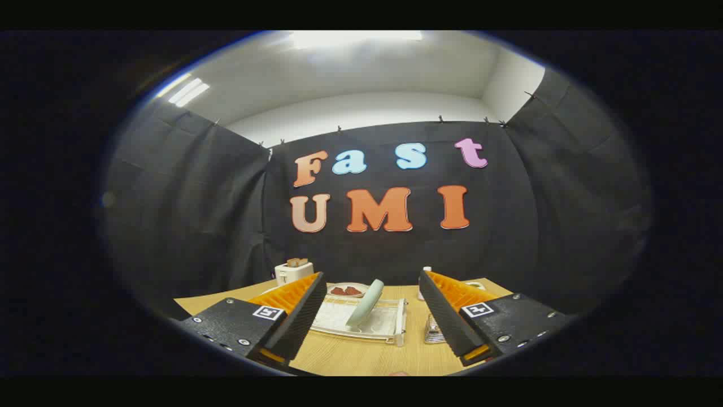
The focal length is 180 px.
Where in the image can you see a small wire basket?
(434,332)

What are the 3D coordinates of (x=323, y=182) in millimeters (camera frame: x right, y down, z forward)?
(-250, -187, 1041)

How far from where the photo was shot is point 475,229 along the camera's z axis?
0.82 m

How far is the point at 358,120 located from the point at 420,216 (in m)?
1.41

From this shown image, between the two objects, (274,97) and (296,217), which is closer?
(296,217)

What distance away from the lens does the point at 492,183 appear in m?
0.84

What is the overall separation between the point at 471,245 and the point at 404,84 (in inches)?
86.35

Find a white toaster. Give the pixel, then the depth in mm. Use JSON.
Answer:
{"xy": [292, 272], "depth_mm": 677}

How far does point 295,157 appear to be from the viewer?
1.14m

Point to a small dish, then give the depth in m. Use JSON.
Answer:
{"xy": [345, 290], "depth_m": 0.744}

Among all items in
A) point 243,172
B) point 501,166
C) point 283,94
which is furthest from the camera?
point 283,94

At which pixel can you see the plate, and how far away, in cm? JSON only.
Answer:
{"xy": [365, 304], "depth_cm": 38.5}

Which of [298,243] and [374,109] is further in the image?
[374,109]

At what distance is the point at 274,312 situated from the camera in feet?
0.23

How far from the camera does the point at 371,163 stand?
1.00m

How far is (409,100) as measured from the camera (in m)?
1.73

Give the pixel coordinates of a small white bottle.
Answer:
(422,293)

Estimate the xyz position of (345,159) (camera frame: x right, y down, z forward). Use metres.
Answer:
(-0.127, -0.346, 1.046)

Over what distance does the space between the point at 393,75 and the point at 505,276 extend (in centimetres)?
243.6

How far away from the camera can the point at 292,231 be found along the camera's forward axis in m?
1.03

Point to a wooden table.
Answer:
[361, 356]

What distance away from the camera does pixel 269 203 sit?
110.9 centimetres

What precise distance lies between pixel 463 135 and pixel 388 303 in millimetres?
1115
